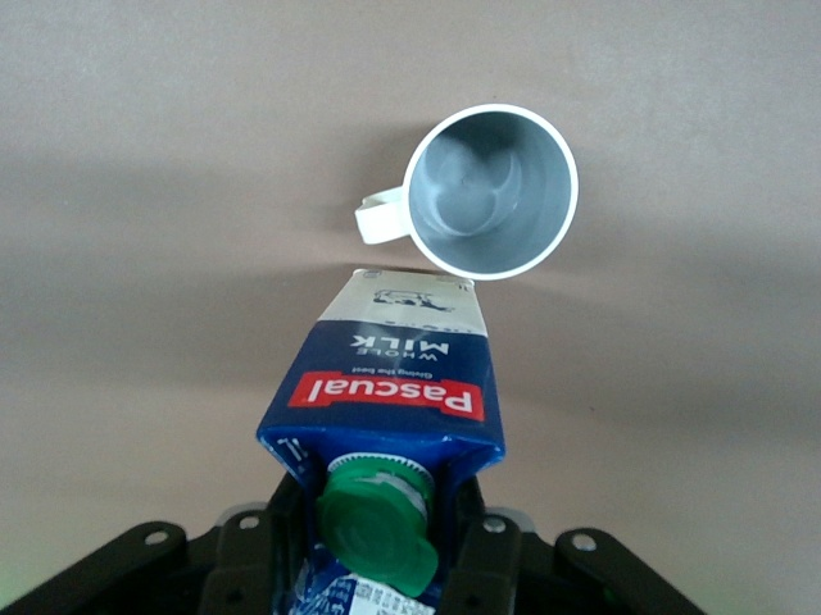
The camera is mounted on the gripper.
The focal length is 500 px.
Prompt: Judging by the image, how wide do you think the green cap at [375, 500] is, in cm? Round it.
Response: I'd say 3 cm.

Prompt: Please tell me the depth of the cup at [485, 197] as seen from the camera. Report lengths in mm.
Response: The cup at [485, 197] sits about 318 mm away.

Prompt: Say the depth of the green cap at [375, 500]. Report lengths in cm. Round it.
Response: It's roughly 12 cm from the lens.

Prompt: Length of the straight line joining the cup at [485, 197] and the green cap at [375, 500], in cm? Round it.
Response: About 24 cm, straight-line.

